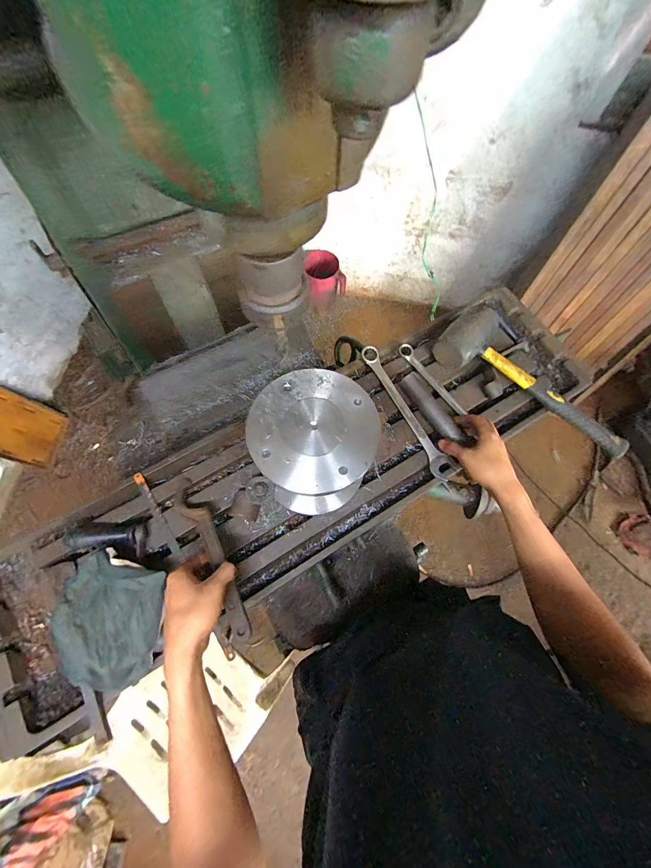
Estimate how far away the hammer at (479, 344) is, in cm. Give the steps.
Opposite edges: (467, 311), (616, 458)
Real span parallel to the image plane ≈ 36.6 cm
Span in pixels = √((616 - 467)² + (458 - 311)²) = 209 px
Focal length ≈ 360 px
Distance = focal length · real span / span in pixels = 360 · 36.6 / 209 = 63.0 cm
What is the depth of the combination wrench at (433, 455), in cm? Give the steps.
Opposite edges: (362, 351), (451, 478)
Real span parallel to the image plane ≈ 27.0 cm
Span in pixels = √((451 - 362)² + (478 - 351)²) = 155 px
Distance = focal length · real span / span in pixels = 360 · 27.0 / 155 = 62.7 cm
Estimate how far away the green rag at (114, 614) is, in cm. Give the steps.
Opposite edges: (105, 550), (105, 694)
Real span parallel to the image plane ≈ 19.1 cm
Span in pixels = 694 - 550 = 144 px
Distance = focal length · real span / span in pixels = 360 · 19.1 / 144 = 47.8 cm
